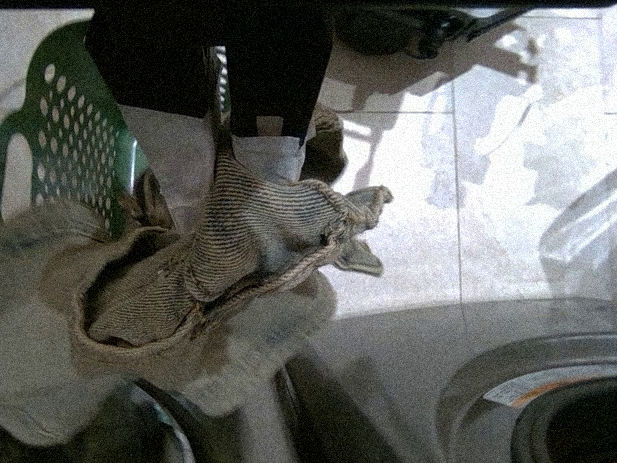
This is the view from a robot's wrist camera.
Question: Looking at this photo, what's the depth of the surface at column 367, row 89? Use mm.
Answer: 790

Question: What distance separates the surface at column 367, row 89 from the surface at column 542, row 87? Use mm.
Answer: 354

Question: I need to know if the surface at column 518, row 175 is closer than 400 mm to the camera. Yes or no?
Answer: No.

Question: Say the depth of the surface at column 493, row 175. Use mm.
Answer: 834

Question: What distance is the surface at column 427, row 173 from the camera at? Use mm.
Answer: 809

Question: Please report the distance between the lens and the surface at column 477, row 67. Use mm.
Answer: 831

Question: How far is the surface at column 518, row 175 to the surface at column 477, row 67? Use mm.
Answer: 225

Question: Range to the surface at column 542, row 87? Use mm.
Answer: 855

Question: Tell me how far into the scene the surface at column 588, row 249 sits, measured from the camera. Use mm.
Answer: 867

